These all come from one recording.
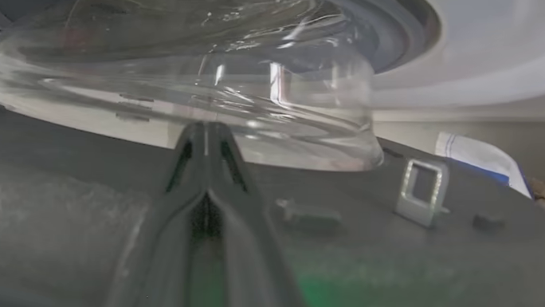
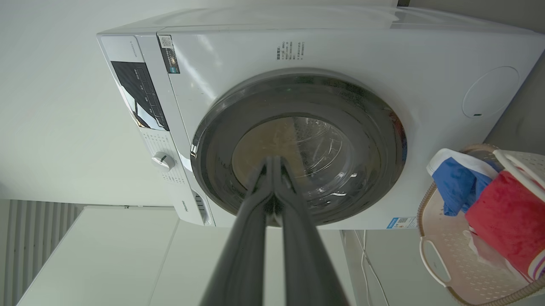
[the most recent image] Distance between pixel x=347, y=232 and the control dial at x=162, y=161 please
52.7 inches
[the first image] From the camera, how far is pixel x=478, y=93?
14.1 inches
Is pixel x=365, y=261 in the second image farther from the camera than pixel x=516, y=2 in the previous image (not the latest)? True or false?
True
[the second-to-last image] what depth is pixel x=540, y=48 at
9.2 inches
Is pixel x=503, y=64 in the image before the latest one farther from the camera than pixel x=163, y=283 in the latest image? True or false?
False
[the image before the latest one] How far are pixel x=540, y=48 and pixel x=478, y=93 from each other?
5.0 inches
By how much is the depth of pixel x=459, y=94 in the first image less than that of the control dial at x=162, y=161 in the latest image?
5.7 inches
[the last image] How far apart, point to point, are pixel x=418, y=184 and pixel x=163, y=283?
54.9 inches
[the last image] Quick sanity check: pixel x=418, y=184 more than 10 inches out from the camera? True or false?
True
